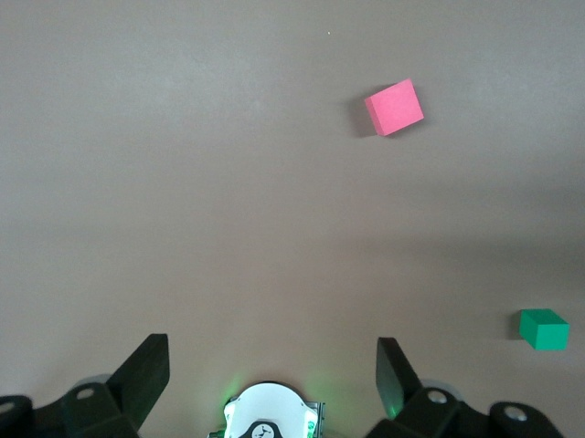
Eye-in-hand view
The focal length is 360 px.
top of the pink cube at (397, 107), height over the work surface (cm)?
6.0 cm.
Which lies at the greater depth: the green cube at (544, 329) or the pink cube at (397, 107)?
The green cube.
